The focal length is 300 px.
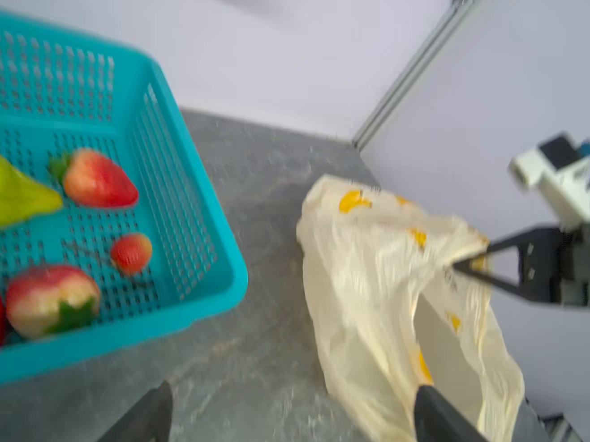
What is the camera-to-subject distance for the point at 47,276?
0.780 ft

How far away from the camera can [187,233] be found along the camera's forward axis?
1.036ft

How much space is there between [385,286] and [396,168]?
59.5 centimetres

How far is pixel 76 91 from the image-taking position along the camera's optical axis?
0.38 metres

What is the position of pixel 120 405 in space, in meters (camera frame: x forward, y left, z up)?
(0.247, 0.150, -0.148)

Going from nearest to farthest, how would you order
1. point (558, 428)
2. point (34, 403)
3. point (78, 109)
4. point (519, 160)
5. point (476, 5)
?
point (34, 403)
point (519, 160)
point (78, 109)
point (558, 428)
point (476, 5)

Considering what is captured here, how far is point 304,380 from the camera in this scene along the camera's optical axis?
13.77 inches

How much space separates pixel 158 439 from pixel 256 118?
642mm

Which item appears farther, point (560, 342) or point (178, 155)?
point (560, 342)

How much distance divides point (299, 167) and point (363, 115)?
1.066 ft

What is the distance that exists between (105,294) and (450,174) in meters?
0.71

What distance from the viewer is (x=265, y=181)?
545mm

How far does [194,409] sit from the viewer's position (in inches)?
10.76

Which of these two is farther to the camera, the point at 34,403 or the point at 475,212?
the point at 475,212

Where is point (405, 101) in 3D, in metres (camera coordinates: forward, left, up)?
(0.801, -0.282, 0.285)

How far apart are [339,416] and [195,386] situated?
173 millimetres

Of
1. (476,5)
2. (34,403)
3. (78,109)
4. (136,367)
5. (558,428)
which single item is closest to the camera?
(34,403)

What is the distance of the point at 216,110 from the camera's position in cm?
60.7

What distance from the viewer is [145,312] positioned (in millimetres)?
302

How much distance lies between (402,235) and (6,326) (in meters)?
0.34

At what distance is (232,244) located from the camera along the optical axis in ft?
0.92

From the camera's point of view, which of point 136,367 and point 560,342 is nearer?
point 136,367

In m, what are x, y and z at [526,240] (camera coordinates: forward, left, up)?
(0.278, -0.207, -0.017)
